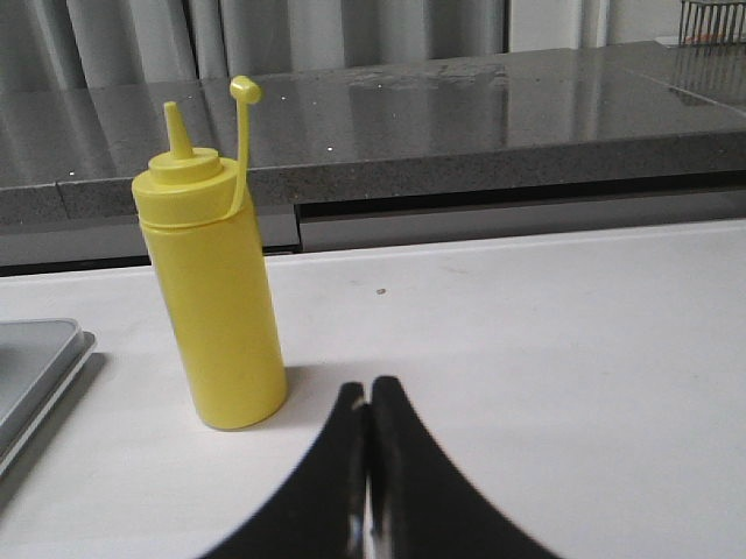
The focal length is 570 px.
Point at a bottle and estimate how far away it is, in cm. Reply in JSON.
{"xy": [195, 206], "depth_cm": 29.0}
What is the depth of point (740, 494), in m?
0.295
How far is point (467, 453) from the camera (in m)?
0.336
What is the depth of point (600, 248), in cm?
55.0
